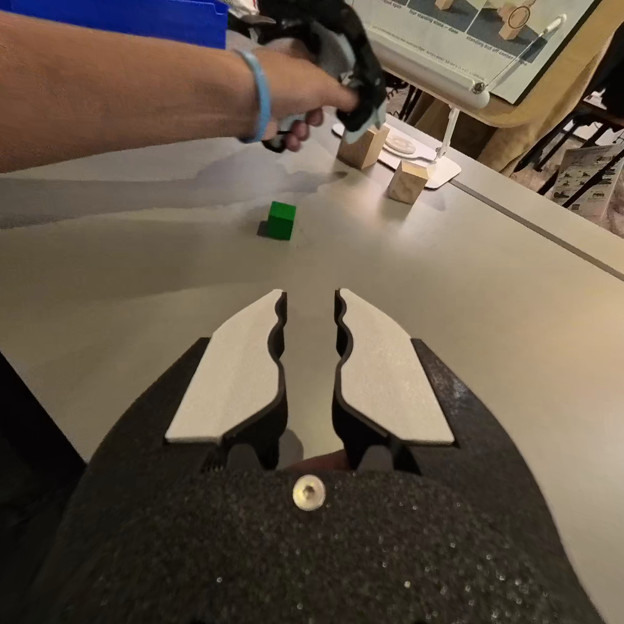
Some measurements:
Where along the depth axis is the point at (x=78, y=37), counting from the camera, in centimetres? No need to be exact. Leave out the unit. 16
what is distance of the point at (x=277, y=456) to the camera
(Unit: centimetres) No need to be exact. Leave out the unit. 16
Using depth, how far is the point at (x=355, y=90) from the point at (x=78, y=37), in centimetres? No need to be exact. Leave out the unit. 23
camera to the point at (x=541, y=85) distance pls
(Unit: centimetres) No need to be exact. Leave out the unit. 30
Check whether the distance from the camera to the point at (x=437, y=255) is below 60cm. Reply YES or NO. YES.
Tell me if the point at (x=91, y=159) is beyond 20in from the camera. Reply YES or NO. NO.
